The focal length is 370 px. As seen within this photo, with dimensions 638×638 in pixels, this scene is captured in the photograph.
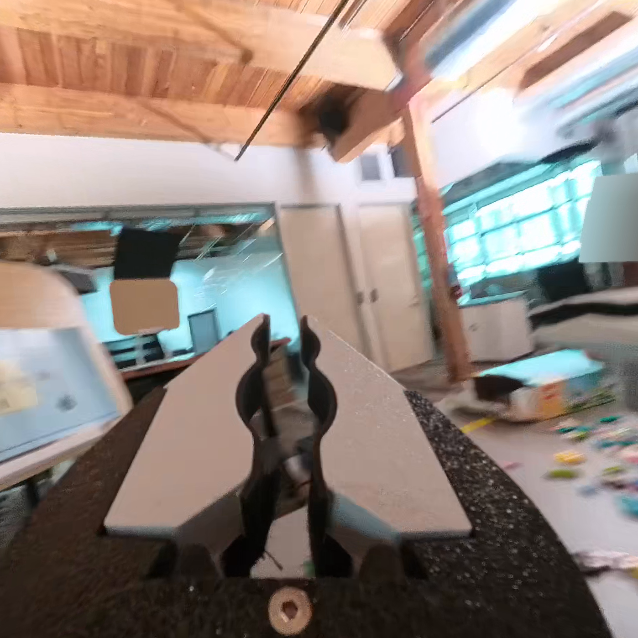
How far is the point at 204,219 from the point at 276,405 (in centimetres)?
229.1

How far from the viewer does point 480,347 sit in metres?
4.802

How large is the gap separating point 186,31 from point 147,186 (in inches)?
56.60

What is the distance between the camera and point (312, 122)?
4.847m

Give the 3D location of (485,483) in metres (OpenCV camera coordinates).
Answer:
(0.032, 0.033, 0.072)

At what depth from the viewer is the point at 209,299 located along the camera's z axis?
13.161ft

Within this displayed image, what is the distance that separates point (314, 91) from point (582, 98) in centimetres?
325.9

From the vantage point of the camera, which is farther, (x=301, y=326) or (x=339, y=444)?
(x=301, y=326)

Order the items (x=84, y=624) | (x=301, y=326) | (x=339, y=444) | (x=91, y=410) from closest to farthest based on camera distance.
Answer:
(x=84, y=624) < (x=339, y=444) < (x=301, y=326) < (x=91, y=410)

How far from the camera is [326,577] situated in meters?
0.316

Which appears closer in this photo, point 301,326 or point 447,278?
point 301,326

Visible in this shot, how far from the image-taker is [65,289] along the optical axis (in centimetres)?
46.1

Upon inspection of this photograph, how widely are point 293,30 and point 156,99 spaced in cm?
151.9

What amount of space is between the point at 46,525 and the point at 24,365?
38.8 centimetres

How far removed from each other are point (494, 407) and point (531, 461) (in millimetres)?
166

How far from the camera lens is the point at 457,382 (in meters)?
3.950

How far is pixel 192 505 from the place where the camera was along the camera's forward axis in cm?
6.2

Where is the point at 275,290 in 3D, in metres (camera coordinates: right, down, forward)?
(-0.547, -0.298, 4.496)

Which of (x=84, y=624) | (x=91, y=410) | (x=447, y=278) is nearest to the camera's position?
(x=84, y=624)

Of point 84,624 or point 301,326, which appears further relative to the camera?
point 301,326

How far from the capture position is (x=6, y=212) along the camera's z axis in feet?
10.144

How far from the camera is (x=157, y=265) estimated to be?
155.4 centimetres

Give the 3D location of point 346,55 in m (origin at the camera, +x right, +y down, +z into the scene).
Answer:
(0.216, -2.303, 3.585)
